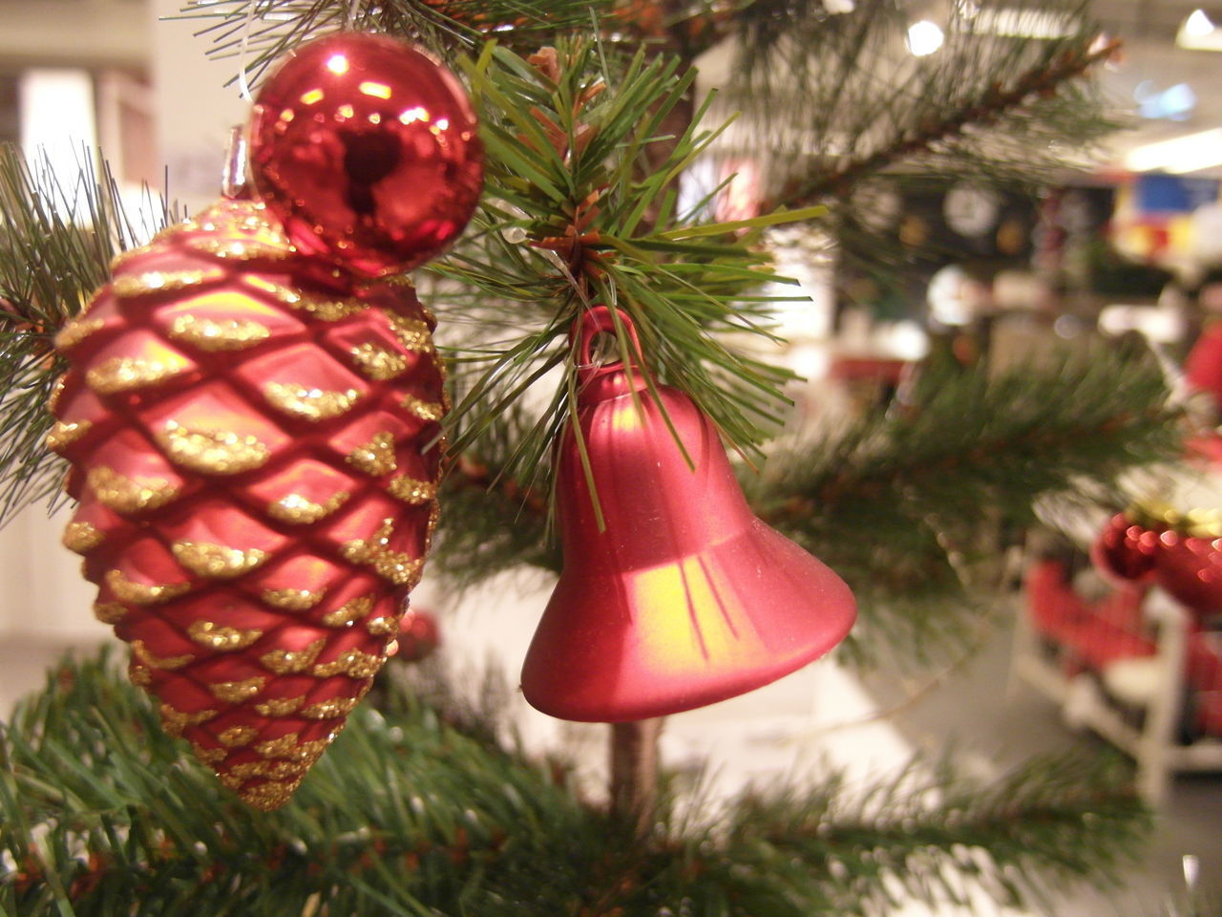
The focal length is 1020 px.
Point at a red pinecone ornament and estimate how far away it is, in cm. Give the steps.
Pixel: (248, 484)
Opposite edges: (229, 201), (273, 807)
Size in the image = sqrt((273 - 229)^2 + (807 - 201)^2) = 608 px
Actual size: about 9.5 cm
Distance = focal length * actual size / size in the image = 1020 * 9.5 / 608 = 15.9 cm
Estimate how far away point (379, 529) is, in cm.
16.6
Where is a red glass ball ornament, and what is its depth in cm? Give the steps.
Pixel: (366, 152)
Opposite edges: (295, 53), (436, 252)
Size in the image = sqrt((436 - 295)^2 + (252 - 53)^2) = 244 px
Actual size: about 3.7 cm
Distance = focal length * actual size / size in the image = 1020 * 3.7 / 244 = 15.5 cm
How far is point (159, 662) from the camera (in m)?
0.16
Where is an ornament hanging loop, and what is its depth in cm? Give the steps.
Pixel: (601, 368)
Opposite edges: (600, 306), (612, 396)
Size in the image = sqrt((612 - 600)^2 + (396 - 306)^2) = 91 px
Actual size: about 1.7 cm
Distance = focal length * actual size / size in the image = 1020 * 1.7 / 91 = 19.1 cm
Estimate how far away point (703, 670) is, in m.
0.18
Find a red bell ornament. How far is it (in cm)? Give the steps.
Pixel: (664, 564)
Opposite edges: (596, 310), (705, 703)
Size in the image = sqrt((705 - 596)^2 + (703 - 310)^2) = 408 px
Actual size: about 7.6 cm
Distance = focal length * actual size / size in the image = 1020 * 7.6 / 408 = 19.0 cm
